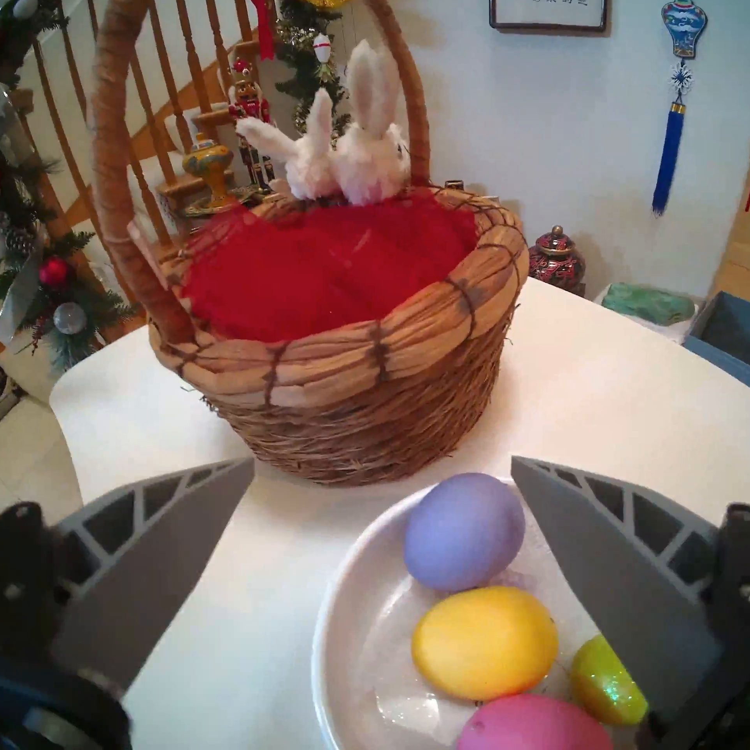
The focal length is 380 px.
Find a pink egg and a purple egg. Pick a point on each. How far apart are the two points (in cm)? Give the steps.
Pink egg: pixel (526, 721), depth: about 9.6 cm
Purple egg: pixel (463, 537), depth: about 13.3 cm
Offset across the image: about 5.0 cm
Depth offset = 13.3 - 9.6 = 3.7 cm
Distance = sqrt(offset across the image^2 + depth offset^2) = sqrt(5.0^2 + 3.7^2) = 6.2 cm
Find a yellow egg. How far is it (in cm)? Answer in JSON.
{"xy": [484, 643], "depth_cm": 11.9}
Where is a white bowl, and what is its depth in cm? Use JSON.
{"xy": [374, 703], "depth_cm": 13.4}
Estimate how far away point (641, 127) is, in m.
1.00
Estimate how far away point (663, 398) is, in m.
0.26
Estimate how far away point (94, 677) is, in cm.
4.4
